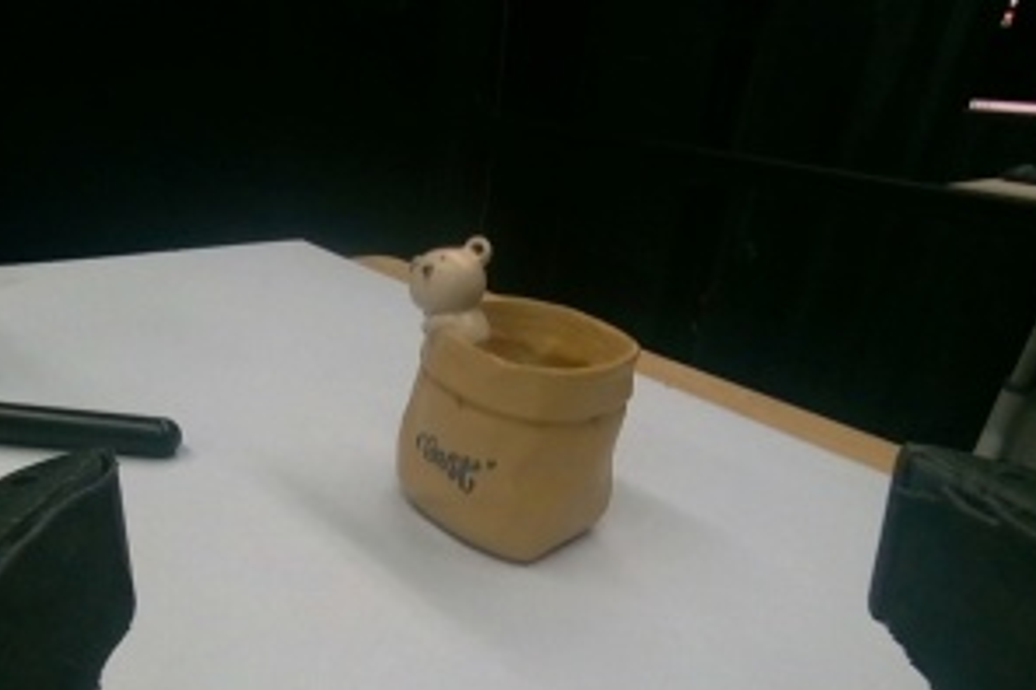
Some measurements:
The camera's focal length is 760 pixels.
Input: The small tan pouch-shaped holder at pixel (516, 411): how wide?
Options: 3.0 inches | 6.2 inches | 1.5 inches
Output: 3.0 inches
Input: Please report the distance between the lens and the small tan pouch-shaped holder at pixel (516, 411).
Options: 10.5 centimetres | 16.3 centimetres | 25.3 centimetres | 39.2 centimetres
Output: 25.3 centimetres
